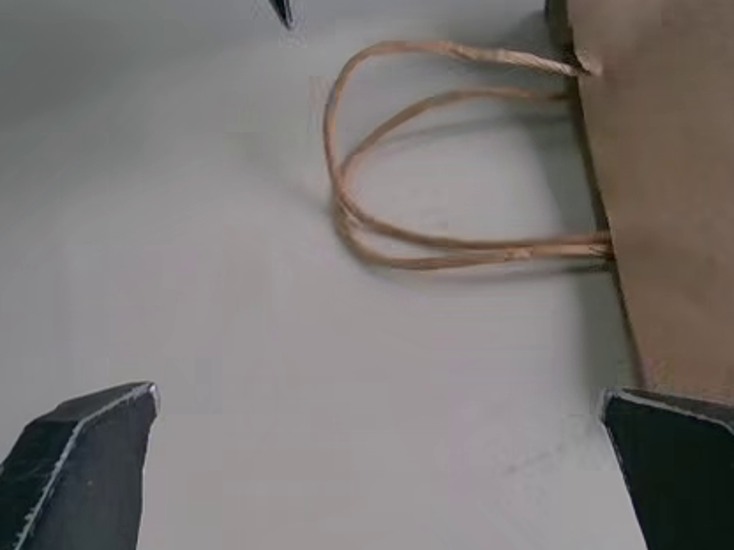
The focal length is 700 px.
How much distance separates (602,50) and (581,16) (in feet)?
0.044

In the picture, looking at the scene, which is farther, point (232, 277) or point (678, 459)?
point (232, 277)

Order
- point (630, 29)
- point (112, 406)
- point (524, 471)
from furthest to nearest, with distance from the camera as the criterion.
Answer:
point (630, 29)
point (524, 471)
point (112, 406)

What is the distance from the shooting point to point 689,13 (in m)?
0.247

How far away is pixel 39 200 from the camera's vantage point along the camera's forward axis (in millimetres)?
224

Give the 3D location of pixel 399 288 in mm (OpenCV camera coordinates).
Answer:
(9, 4, 206)

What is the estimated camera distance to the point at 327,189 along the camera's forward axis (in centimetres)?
22.2

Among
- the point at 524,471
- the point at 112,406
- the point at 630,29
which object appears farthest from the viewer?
the point at 630,29

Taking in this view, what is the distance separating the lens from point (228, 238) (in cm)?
21.3

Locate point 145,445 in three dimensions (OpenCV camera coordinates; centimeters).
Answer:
(-3.1, 2.4, 9.6)

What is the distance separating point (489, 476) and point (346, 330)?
56 millimetres

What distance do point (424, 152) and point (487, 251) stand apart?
0.042 m

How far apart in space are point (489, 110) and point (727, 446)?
0.597 feet

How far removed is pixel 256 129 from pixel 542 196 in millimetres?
95

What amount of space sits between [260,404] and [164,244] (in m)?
0.062

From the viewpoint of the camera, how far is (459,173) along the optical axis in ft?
0.751

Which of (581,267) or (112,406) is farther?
(581,267)

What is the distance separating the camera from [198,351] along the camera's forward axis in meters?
0.194

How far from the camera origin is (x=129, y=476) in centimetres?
8.6

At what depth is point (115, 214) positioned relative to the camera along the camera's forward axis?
22.0cm

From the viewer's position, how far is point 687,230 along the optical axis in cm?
20.8

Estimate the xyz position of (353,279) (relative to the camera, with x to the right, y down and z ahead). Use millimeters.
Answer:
(-4, 2, 207)

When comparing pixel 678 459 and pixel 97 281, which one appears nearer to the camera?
pixel 678 459
